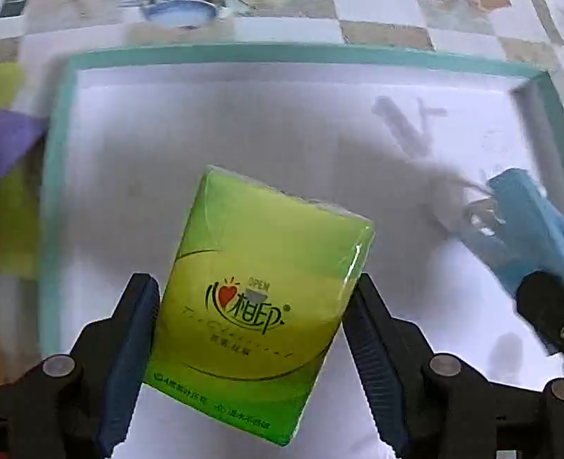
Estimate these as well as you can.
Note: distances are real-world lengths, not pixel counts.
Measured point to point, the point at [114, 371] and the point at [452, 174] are 21 cm apart.
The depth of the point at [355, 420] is 19 cm.
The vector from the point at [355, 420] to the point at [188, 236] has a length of 14 cm.
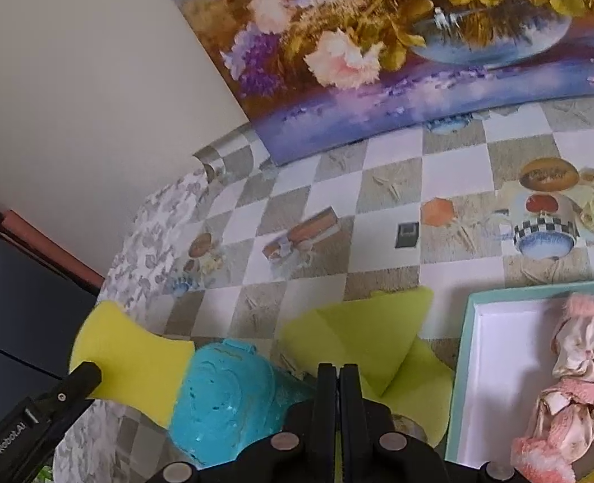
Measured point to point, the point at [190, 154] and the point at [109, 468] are 57 cm apart.
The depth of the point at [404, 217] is 29 cm.
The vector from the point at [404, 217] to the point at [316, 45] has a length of 21 cm.
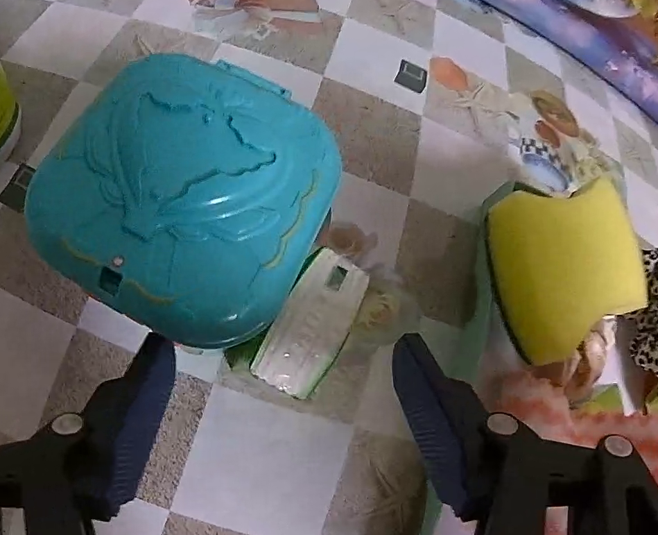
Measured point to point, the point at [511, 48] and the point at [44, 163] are 35 cm apart.
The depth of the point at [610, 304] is 18 cm.
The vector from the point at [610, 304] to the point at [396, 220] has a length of 12 cm.
